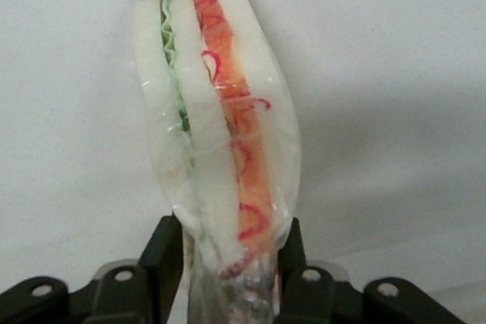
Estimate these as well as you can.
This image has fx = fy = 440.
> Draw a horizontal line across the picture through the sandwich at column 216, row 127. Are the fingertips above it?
no
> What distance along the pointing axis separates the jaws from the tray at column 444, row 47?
6.5 cm
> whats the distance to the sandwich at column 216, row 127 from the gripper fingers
4.7 cm
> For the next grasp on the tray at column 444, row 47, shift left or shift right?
right
